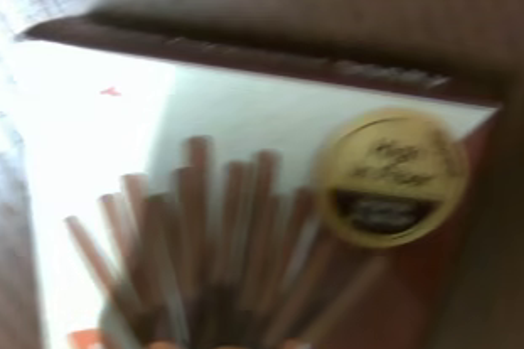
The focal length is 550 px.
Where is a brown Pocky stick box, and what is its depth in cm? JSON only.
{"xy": [251, 176], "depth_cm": 9.2}
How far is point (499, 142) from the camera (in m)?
0.116
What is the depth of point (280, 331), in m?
0.107
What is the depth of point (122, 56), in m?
0.083
